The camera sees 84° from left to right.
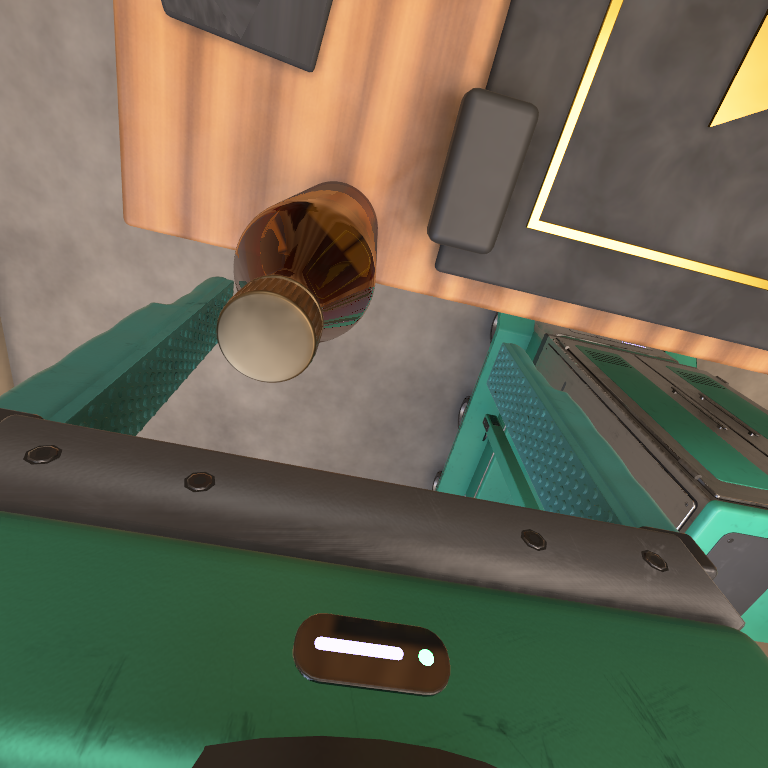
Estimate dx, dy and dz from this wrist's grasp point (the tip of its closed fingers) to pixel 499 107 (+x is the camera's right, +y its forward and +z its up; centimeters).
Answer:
(8.2, 6.9, 15.5)

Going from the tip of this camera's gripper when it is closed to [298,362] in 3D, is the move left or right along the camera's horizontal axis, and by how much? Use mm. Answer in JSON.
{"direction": "left", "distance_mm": 20}

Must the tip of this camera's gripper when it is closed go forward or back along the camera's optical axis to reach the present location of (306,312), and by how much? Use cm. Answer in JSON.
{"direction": "back", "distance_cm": 7.3}

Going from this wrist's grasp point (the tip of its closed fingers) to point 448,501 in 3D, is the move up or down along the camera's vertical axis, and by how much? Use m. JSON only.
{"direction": "down", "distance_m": 0.046}

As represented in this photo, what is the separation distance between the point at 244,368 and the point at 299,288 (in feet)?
0.105

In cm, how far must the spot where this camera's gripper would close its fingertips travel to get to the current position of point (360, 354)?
101.8

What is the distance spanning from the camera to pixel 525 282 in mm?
356

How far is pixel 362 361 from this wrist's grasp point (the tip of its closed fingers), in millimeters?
1027

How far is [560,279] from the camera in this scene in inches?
13.99

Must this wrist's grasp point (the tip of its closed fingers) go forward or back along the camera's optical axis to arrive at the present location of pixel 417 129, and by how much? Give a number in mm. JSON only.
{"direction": "forward", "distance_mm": 108}

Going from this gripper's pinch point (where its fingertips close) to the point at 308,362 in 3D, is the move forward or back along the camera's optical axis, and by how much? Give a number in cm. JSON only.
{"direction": "back", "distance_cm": 6.7}

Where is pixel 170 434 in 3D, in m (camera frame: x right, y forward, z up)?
(-0.674, 1.348, -0.159)

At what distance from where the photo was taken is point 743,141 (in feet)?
1.013

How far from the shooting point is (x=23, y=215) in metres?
1.040

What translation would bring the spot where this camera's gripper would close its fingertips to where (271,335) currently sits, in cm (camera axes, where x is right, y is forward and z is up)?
(-2.8, -7.2, -0.8)

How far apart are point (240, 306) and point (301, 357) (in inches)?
0.95

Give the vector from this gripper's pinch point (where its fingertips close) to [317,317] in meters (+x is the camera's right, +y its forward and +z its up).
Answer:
(-0.014, -0.064, -0.001)

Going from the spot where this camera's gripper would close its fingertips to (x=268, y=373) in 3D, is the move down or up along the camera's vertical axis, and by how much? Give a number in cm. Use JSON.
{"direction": "down", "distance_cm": 2.0}

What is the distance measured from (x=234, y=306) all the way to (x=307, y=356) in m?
0.027

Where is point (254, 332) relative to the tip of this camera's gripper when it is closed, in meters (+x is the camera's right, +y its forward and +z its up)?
(-0.033, -0.073, -0.008)
